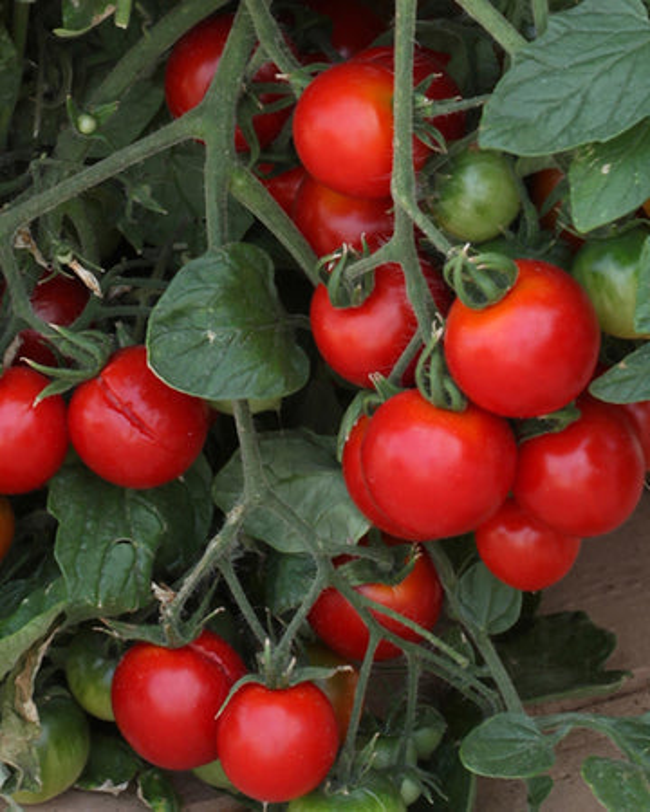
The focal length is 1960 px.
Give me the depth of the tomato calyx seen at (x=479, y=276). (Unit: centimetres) 35.6 cm
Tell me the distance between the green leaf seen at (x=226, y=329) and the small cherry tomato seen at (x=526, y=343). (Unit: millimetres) 73 mm
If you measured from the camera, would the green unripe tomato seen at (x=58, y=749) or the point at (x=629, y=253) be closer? The point at (x=629, y=253)
